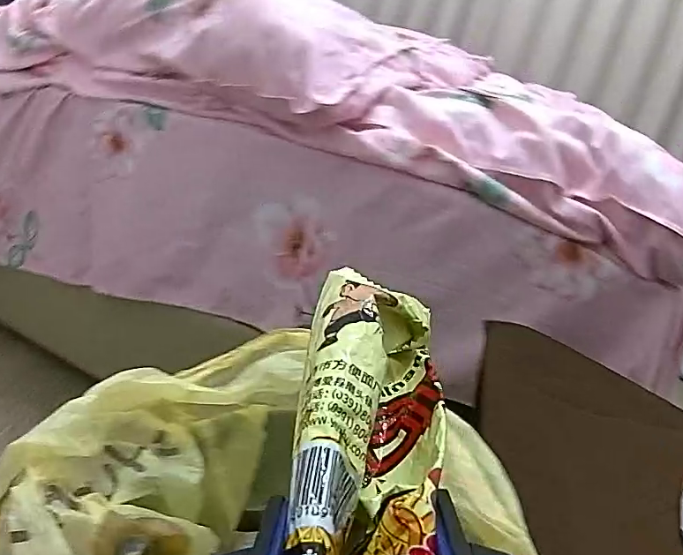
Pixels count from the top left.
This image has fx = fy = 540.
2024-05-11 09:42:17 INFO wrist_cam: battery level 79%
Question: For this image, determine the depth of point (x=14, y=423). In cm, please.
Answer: 81.3 cm

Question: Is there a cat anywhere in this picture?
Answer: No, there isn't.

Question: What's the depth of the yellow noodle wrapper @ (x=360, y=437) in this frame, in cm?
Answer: 11.9 cm

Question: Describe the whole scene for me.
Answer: A gripper at the bottom edge holds a folded yellow wrapper with red printing and a barcode over an open yellow bag. Behind it is a bed covered in pink fabric with a flower pattern. A dark brown panel stands at the lower right, and pale vertical folds or stripes show at the top right.

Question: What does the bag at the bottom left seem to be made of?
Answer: Thin plastic

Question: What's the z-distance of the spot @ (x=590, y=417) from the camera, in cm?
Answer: 38.7 cm

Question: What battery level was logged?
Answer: 79%

